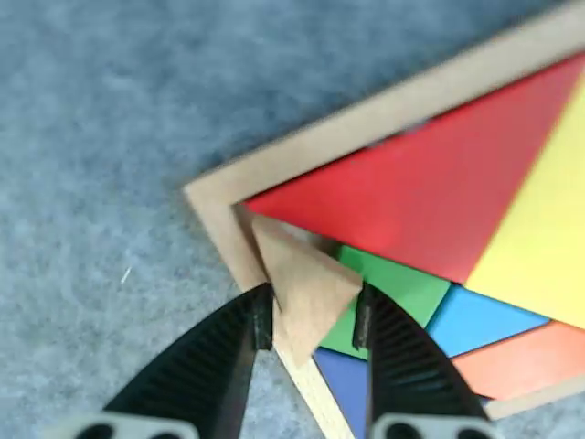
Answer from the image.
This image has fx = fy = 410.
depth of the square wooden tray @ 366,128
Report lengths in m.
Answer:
0.106
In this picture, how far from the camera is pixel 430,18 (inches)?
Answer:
4.1
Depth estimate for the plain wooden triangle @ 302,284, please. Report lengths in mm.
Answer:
117
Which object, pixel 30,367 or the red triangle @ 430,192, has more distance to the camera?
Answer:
pixel 30,367
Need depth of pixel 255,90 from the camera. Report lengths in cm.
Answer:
11.0
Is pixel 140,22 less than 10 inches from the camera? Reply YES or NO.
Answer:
YES
